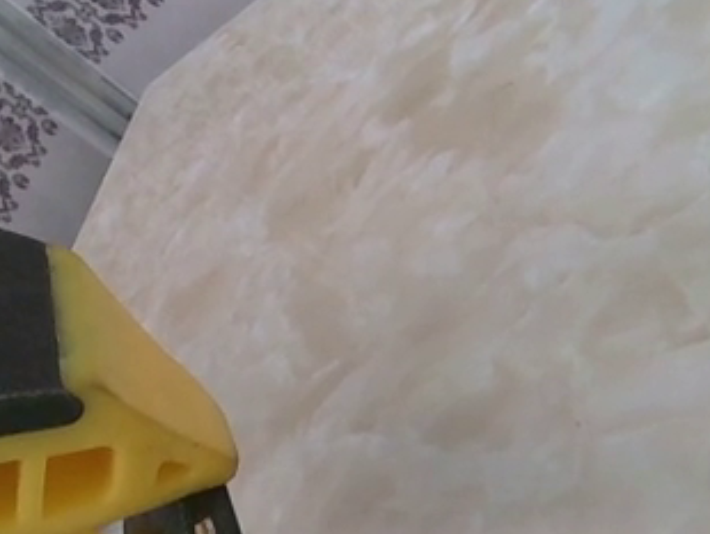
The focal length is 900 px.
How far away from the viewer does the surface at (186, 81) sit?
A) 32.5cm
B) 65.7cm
B

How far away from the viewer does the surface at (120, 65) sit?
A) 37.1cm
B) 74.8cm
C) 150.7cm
B

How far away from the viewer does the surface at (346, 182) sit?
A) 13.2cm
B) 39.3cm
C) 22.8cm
B

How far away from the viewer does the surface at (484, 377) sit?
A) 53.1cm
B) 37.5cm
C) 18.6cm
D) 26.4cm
D

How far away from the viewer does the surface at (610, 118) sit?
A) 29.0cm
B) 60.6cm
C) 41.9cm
A

